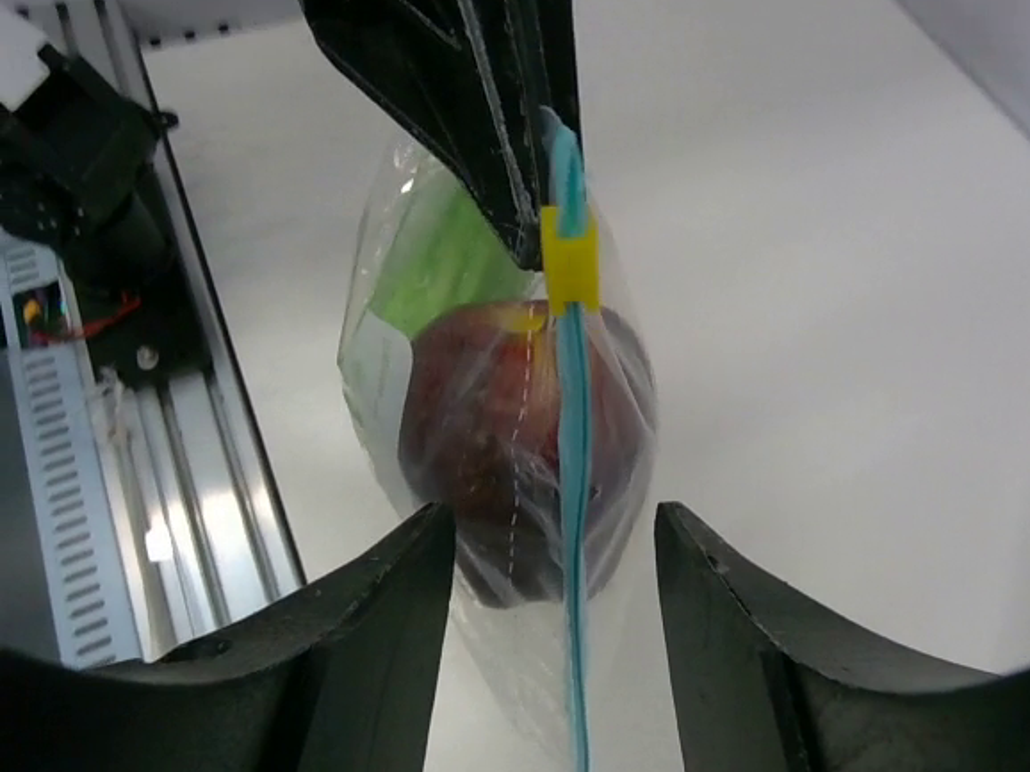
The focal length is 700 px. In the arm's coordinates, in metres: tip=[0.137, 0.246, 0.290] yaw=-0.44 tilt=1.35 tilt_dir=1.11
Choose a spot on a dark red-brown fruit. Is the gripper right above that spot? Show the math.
Dark red-brown fruit: pixel (482, 410)
Spot straight below the gripper: (551, 521)
Offset right in the image ≈ -0.016 m
Offset up in the image ≈ 0.022 m
Image right, in the arm's axes = (cos(yaw), sin(yaw)) = (cos(-0.44), sin(-0.44)) = (0.905, -0.426)
Image up, in the arm's axes = (-sin(yaw), cos(yaw)) = (0.426, 0.905)
Move = offset right · image right + offset up · image up = -0.016 · (0.905, -0.426) + 0.022 · (0.426, 0.905) = (-0.005, 0.027) m
Goal = tip + move = (0.137, 0.246) + (-0.005, 0.027) = (0.132, 0.273) m
Distance to move = √((-0.005)² + 0.027²) = 0.027 m
Lined up (within 0.02 m)? 0.027 ≥ 0.02, so no
